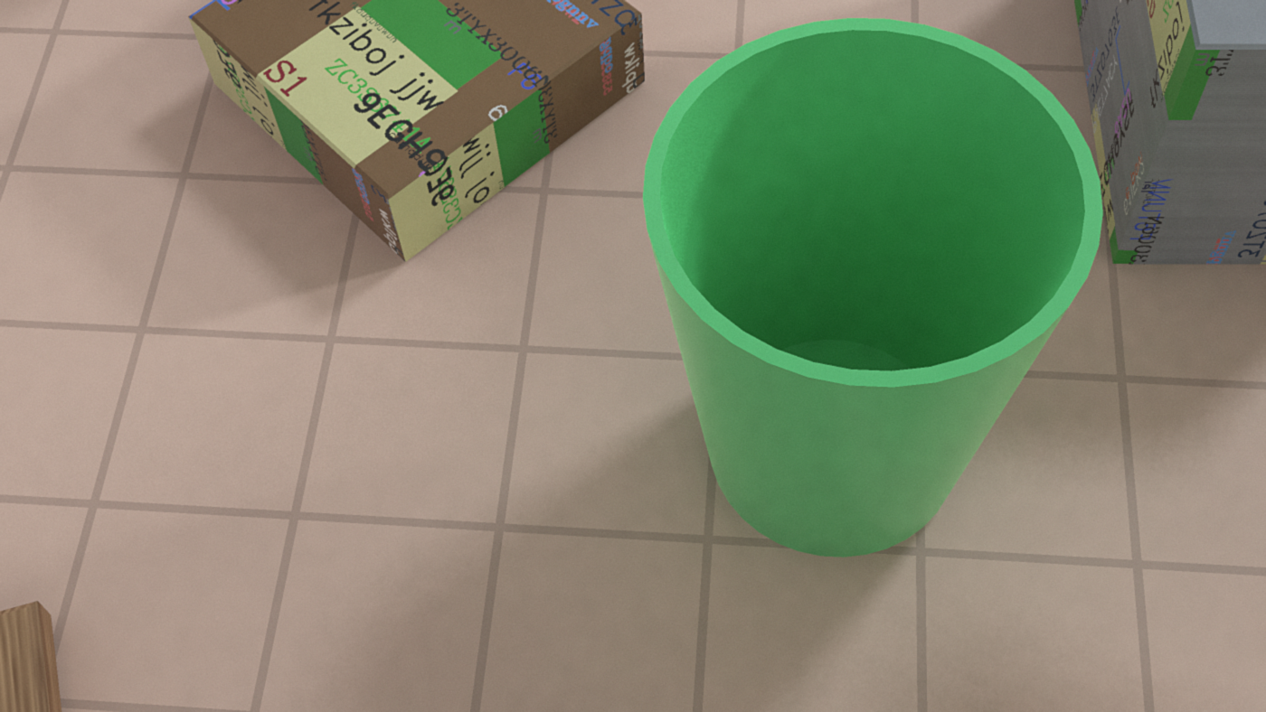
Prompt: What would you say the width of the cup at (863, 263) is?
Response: Roughly 7.7 cm.

